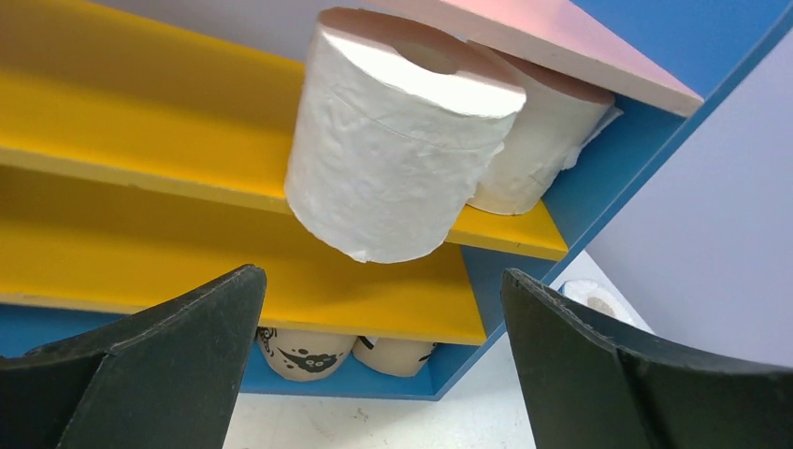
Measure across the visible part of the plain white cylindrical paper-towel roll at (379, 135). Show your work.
True span ≈ 10.0 cm
Edges: (301, 97), (475, 183)
Span in the image = sqrt((475 - 301)^2 + (183 - 97)^2) = 194 px
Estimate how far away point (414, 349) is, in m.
0.445
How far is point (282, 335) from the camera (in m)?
0.390
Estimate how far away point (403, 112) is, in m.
0.173
